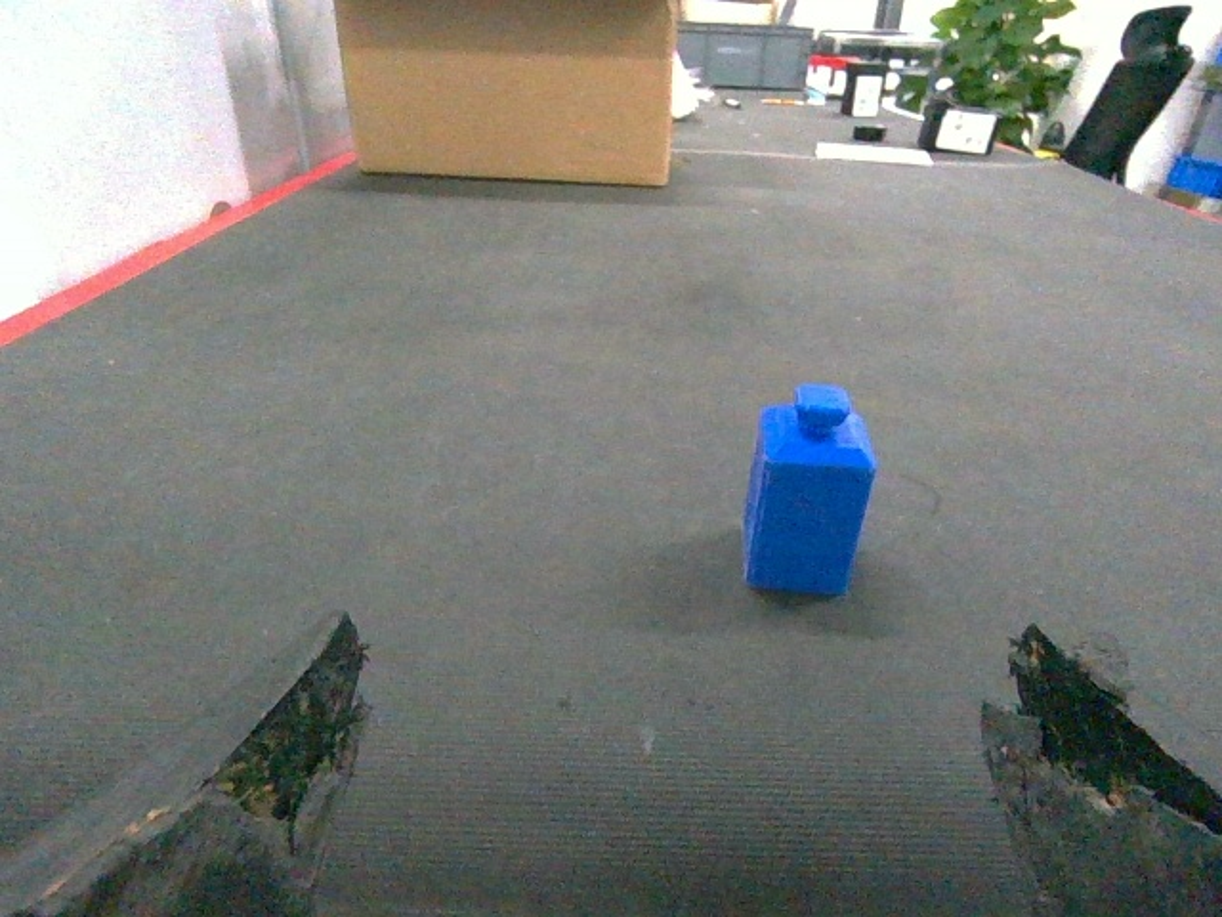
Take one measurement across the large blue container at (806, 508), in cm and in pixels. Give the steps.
True size ≈ 9.3 cm
Edge pixels: (793, 591), (827, 386)
Size in pixels = √((827 - 793)² + (591 - 386)²) = 208 px
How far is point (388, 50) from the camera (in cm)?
104.3
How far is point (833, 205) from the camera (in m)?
1.073
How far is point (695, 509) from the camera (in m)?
0.406
